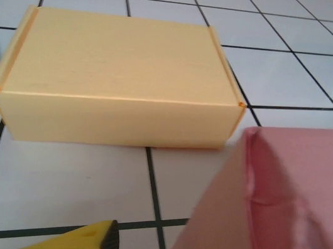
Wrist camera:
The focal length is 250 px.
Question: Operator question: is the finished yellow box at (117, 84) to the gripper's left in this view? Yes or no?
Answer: yes

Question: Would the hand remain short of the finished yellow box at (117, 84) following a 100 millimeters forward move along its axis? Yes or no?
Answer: no

